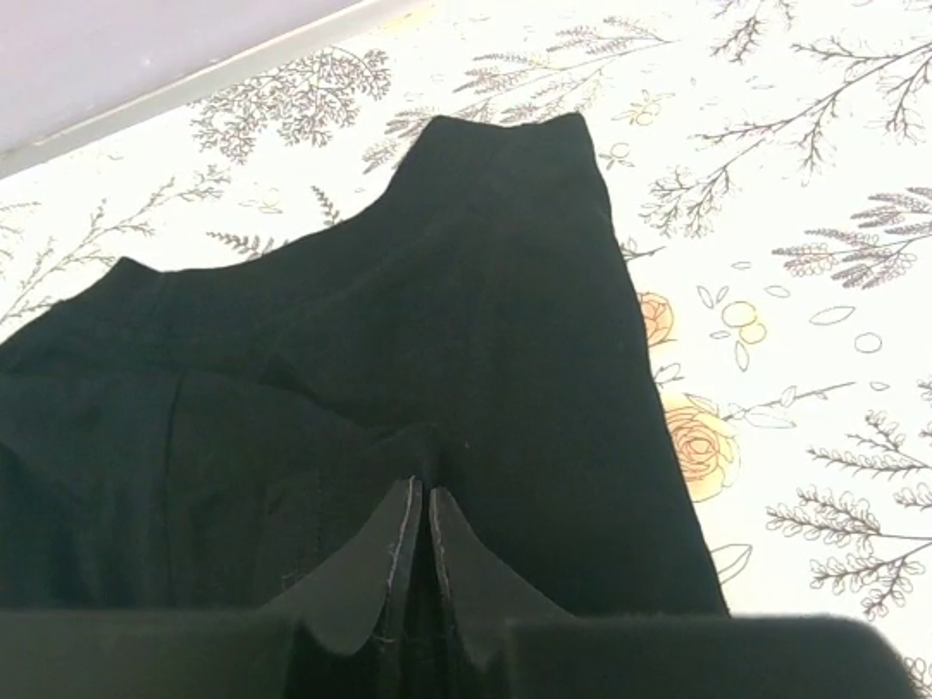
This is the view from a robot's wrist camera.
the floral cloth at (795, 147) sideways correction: 10.7 cm right.
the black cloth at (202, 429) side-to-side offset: 6.9 cm left.
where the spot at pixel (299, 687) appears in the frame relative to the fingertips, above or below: Below.
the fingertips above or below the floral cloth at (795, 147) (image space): Below.
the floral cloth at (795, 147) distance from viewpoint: 19.3 cm.
